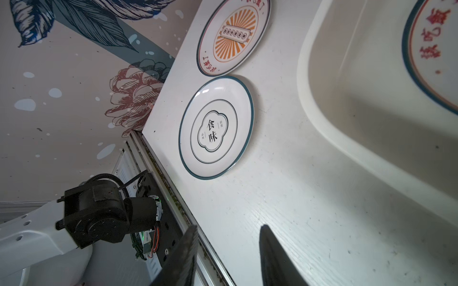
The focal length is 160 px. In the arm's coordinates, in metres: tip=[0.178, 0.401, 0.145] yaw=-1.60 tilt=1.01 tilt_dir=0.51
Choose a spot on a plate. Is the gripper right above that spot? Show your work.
Plate: pixel (217, 120)
Spot straight below the gripper: (294, 216)
Offset right in the image ≈ -0.122 m
Offset up in the image ≈ 0.153 m
Image right, in the arm's axes = (cos(yaw), sin(yaw)) = (cos(-1.60), sin(-1.60)) = (-0.029, -1.000)
Image up, in the arm's axes = (-sin(yaw), cos(yaw)) = (1.000, -0.029)
Move = offset right * image right + offset up * image up = -0.122 * (-0.029, -1.000) + 0.153 * (1.000, -0.029) = (0.157, 0.118) m
Target = tip + move = (0.178, 0.401) + (0.157, 0.118) = (0.335, 0.519) m
Distance to move = sqrt(0.157^2 + 0.118^2) = 0.196 m
Lined up (within 0.02 m)? 0.196 >= 0.02, so no
